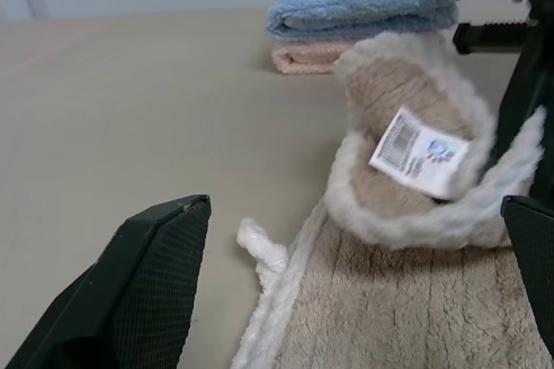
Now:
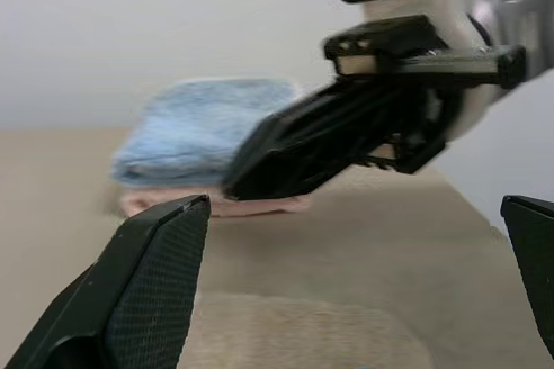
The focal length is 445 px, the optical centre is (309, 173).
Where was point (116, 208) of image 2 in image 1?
[269, 62]
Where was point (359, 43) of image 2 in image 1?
moved
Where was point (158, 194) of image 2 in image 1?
[305, 47]
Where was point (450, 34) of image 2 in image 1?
out of view
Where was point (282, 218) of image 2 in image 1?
hidden
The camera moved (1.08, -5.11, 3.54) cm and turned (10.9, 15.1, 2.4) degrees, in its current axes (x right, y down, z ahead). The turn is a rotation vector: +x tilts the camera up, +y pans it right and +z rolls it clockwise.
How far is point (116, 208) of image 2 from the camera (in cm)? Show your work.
Match in image 1: (269, 62)
Lens distortion: small
Corrected for the turn = (269, 62) rotated by (-10.9, -15.1, -2.4) degrees = (145, 150)
Shift in y = 150 − 208 = -58 px
Pixels from centre = 150 − 173 = -23 px
Depth = (focal length × move down − pixels from centre × move ahead) / shift = (445 × (-5.11) − (-23) × 3.54) / (-58) = (-2273.95 − (-81.42)) / (-58) = -2192.53 / (-58) = 37.8 cm
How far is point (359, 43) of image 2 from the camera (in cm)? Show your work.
Match in image 1: it moved, so can't triangulate
Estimated depth ≈ 17.3 cm
